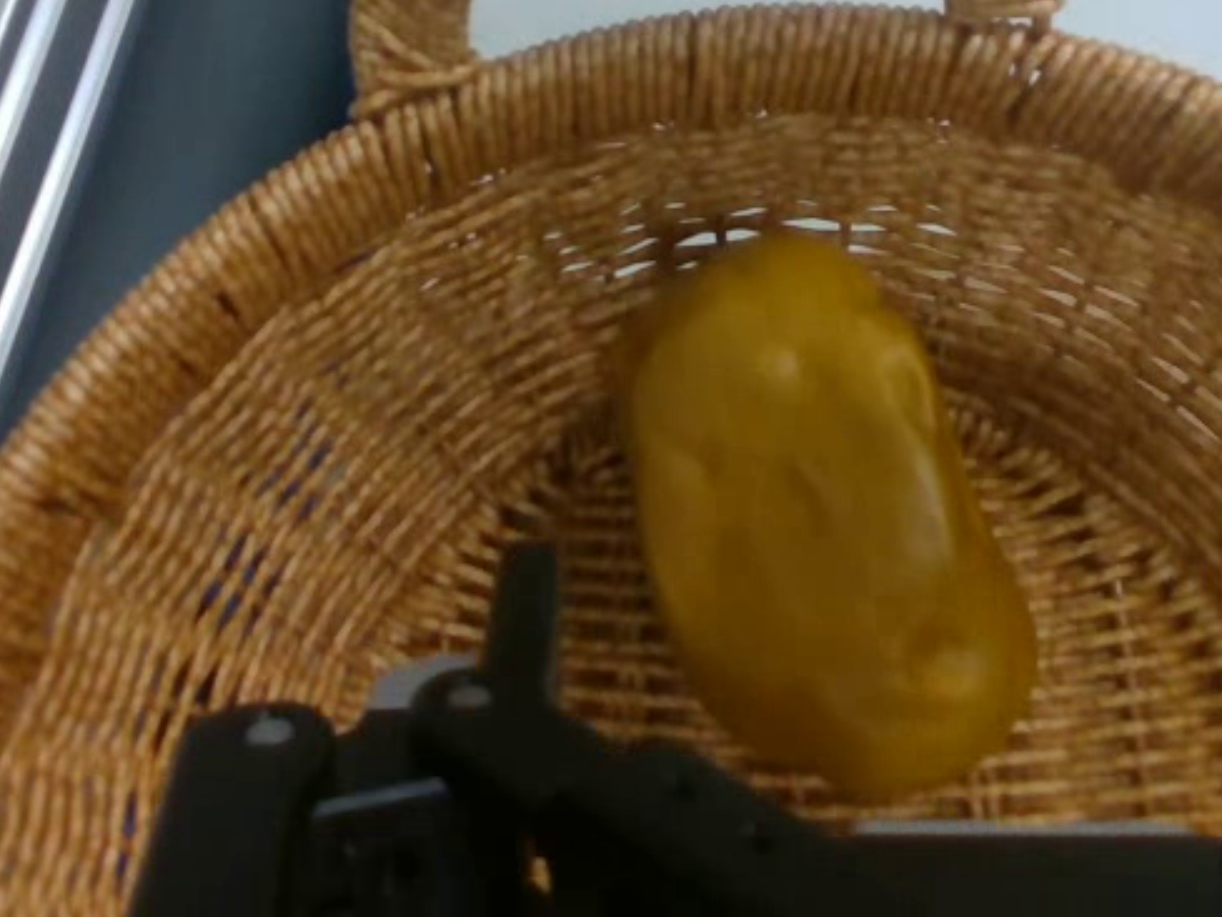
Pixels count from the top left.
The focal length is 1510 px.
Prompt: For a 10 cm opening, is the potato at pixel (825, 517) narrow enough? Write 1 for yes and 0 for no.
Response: 1

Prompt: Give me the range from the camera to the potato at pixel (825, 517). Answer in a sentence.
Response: The distance from the camera to the potato at pixel (825, 517) is 22 cm.

